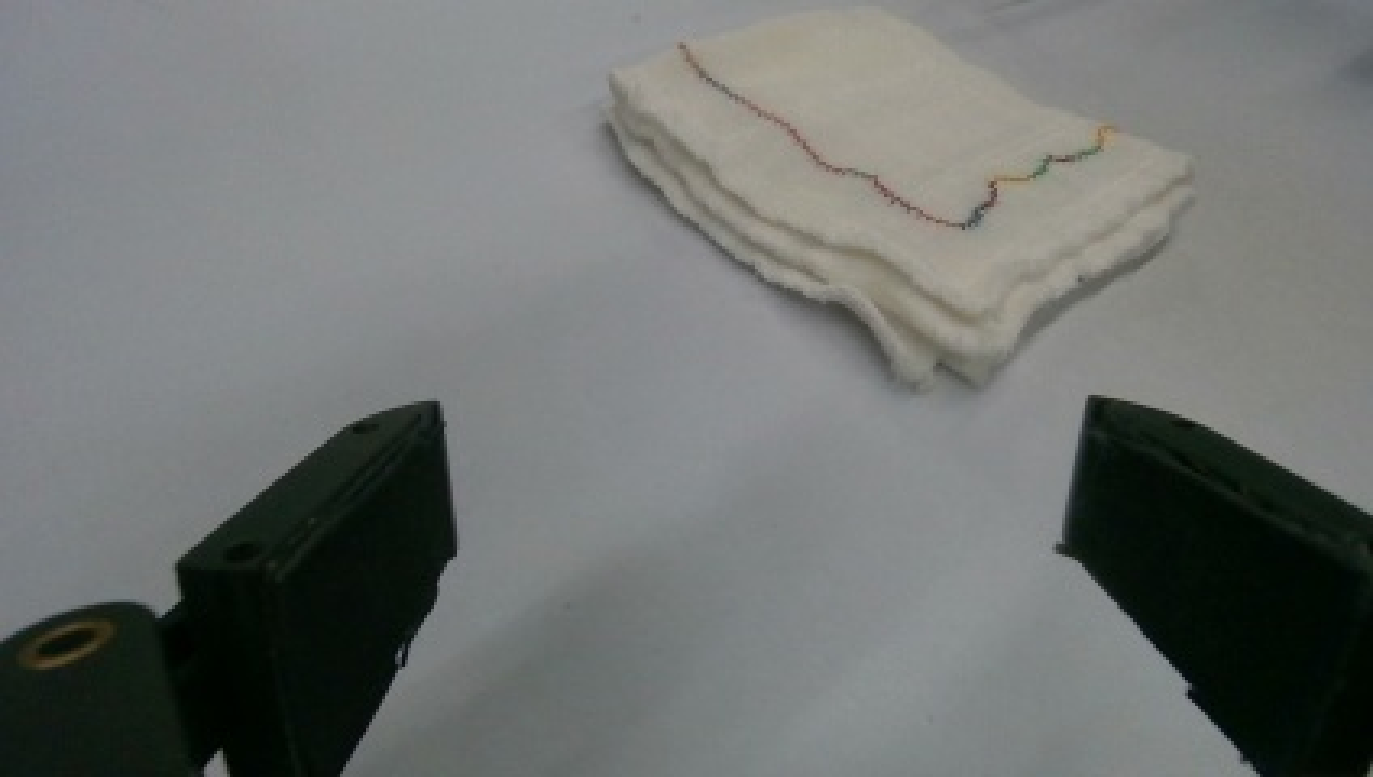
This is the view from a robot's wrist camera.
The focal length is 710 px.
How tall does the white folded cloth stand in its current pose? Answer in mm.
As it sits, the white folded cloth is 21 millimeters tall.
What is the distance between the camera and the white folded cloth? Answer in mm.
From the lens, the white folded cloth is about 213 millimeters away.
